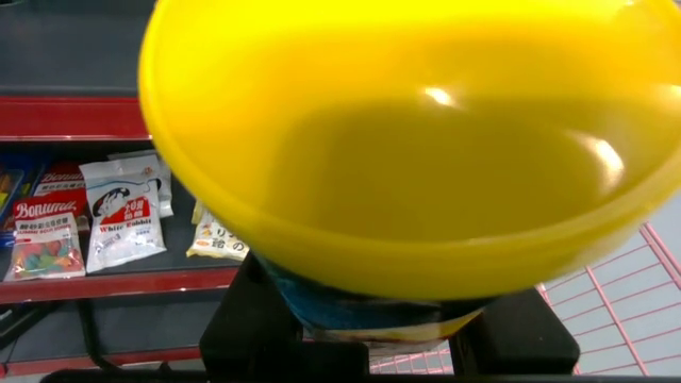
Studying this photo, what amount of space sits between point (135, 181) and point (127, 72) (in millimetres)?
426

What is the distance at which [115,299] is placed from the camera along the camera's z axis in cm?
99.3

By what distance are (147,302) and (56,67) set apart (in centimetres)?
84.1

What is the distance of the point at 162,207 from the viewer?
69.3 cm

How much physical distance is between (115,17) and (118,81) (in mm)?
127

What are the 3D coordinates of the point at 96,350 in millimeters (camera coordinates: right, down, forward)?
(-637, 415, 926)

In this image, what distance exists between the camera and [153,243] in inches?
26.06

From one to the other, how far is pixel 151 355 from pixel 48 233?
47.4 centimetres

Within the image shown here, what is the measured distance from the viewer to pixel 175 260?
2.181 feet

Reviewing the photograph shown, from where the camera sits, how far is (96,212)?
0.662 m

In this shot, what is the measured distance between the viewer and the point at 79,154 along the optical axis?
77.0 cm

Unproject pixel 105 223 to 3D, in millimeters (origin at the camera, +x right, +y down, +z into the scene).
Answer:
(-435, 56, 657)

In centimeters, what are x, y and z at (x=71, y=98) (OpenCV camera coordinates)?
(-23.7, -8.6, 31.1)

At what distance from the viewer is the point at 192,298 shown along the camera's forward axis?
1.004m

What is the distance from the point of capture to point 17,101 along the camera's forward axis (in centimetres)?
30.7

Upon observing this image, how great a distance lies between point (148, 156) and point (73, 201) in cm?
15.5

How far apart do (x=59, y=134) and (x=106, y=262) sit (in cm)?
40.9

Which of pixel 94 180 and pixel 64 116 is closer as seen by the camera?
pixel 64 116

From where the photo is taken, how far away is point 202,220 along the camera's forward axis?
68.4cm

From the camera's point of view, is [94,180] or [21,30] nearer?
[21,30]

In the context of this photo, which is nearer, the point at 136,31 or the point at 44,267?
the point at 136,31
